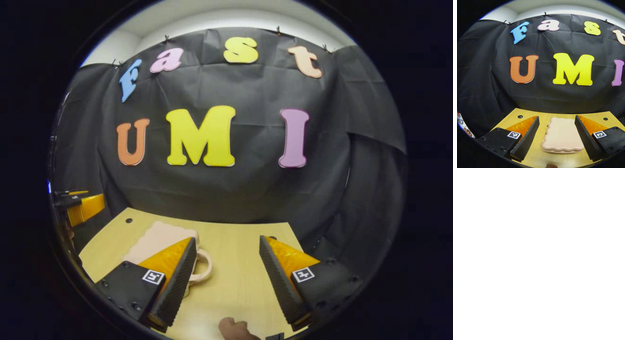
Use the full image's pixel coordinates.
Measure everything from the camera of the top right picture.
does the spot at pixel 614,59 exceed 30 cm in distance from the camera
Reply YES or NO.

YES

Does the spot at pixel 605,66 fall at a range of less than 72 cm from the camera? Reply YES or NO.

YES

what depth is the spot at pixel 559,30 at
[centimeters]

That's 49.1 cm.

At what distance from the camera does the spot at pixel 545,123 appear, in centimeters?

Somewhere near 50.9 cm.

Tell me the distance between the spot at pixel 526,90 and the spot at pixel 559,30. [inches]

Straight line: 27.5 in.

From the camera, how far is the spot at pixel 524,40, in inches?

Its depth is about 23.8 in.

